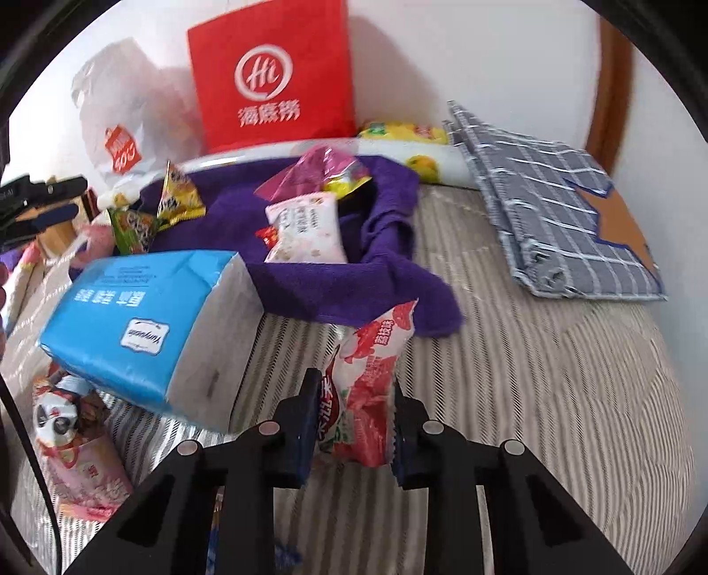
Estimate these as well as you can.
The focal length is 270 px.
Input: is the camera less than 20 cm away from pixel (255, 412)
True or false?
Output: true
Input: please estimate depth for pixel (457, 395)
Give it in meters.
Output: About 0.134 m from the camera.
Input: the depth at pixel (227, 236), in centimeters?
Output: 23.4 cm.
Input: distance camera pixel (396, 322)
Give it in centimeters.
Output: 10.0 cm from the camera.
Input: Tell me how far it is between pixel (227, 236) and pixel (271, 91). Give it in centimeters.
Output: Estimated: 22.5 cm.
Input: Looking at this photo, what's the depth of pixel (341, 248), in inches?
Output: That's 6.6 in.
